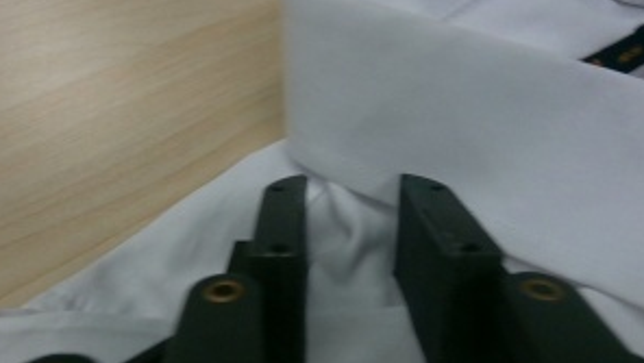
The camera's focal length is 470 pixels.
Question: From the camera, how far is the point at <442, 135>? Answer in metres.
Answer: 0.101 m.

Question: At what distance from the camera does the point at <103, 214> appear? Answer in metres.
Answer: I'd estimate 0.120 m.

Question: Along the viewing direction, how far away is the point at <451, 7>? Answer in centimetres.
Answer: Roughly 14.7 cm from the viewpoint.

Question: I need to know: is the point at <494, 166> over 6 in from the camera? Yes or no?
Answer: no

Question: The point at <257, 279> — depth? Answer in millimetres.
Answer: I'd estimate 72 mm.

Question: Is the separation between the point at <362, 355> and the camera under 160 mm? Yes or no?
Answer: yes

